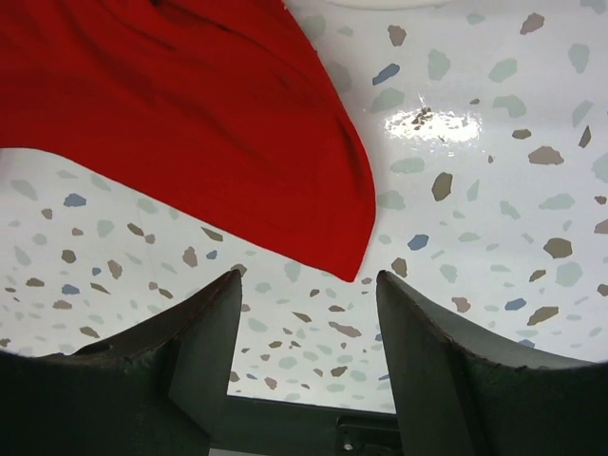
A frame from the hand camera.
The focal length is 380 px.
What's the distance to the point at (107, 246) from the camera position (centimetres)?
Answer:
30.0 cm.
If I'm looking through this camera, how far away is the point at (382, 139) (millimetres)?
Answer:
Approximately 227 mm.
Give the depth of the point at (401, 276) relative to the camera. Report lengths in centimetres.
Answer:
Around 28.7 cm.
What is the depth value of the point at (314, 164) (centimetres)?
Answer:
It's about 24.0 cm away.
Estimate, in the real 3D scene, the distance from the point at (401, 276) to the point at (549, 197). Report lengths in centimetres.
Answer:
I'd say 11.3 cm.
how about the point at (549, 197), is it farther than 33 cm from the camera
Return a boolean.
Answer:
False
